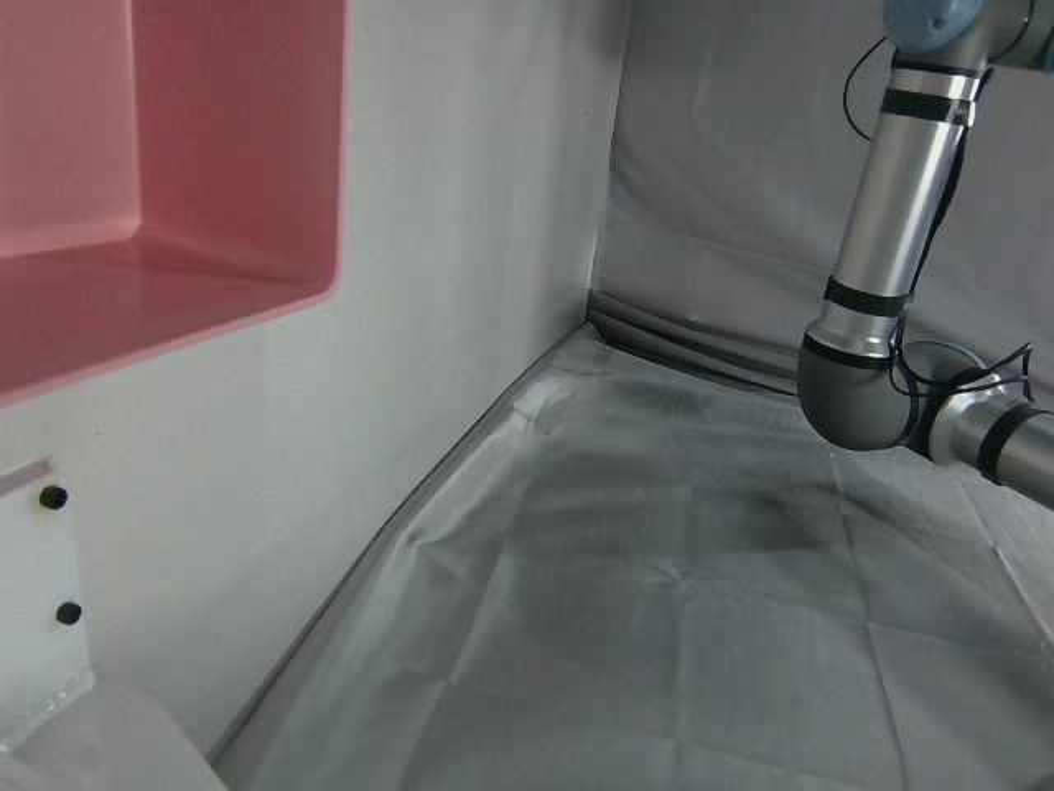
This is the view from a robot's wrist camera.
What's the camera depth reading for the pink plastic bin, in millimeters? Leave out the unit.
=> 343
